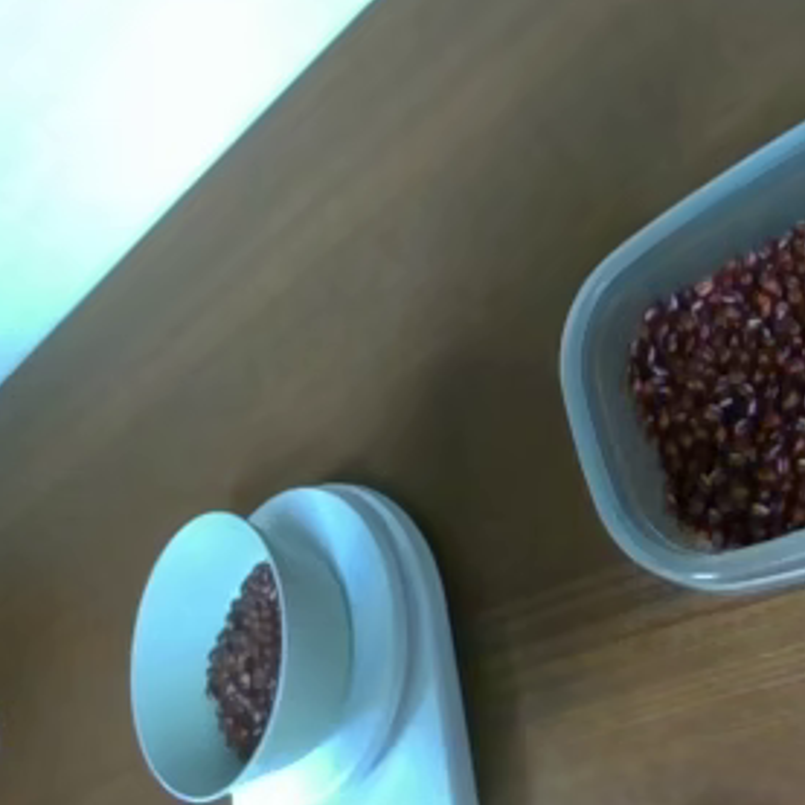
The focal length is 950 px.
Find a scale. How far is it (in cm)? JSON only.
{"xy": [370, 803], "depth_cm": 40.3}
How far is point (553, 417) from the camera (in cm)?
41.3
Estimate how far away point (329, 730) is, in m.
0.397
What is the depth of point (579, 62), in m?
0.456
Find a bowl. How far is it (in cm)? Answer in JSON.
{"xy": [216, 547], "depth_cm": 45.0}
